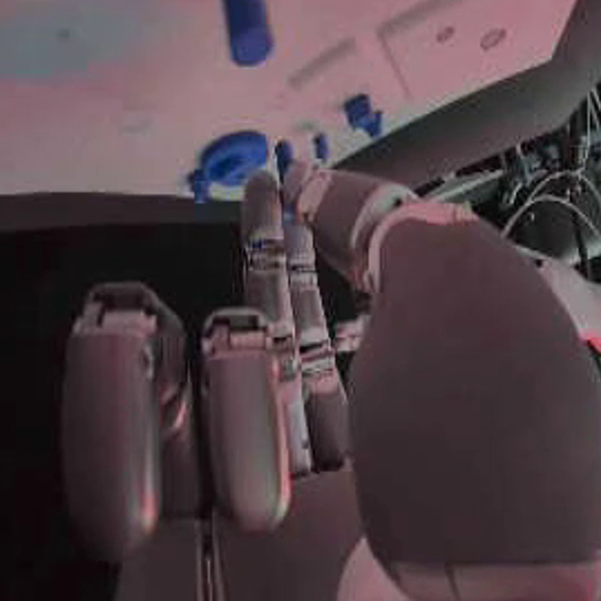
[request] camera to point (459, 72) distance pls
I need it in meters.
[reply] 0.217
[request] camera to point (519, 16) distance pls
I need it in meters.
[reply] 0.147
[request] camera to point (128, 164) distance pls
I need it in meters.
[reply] 0.212
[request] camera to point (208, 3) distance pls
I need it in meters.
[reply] 0.117
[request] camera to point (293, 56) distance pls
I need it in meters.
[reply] 0.169
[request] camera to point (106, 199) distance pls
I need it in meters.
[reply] 0.266
